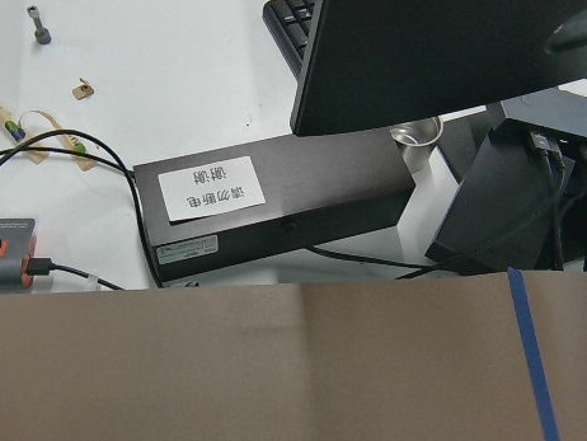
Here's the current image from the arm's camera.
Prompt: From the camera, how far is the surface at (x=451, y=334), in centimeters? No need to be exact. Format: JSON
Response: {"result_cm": 40}

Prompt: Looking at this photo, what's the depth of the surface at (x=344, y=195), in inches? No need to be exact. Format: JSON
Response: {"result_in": 19}

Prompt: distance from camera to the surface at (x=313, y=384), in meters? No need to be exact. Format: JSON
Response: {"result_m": 0.37}

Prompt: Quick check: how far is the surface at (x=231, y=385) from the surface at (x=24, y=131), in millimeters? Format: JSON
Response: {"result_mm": 359}

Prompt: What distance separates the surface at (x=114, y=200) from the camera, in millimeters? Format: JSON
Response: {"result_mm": 546}

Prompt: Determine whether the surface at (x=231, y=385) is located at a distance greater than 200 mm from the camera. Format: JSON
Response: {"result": true}

